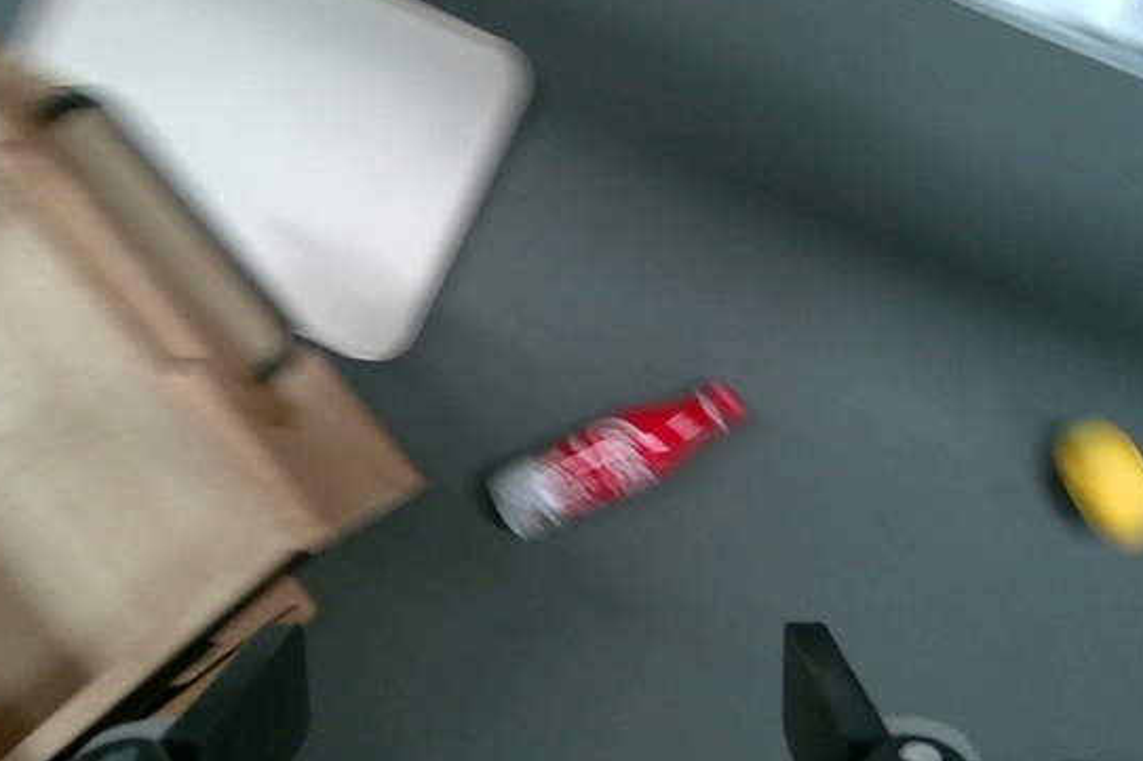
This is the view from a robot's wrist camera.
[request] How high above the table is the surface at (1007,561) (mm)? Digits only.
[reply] 0
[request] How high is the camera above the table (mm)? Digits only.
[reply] 615
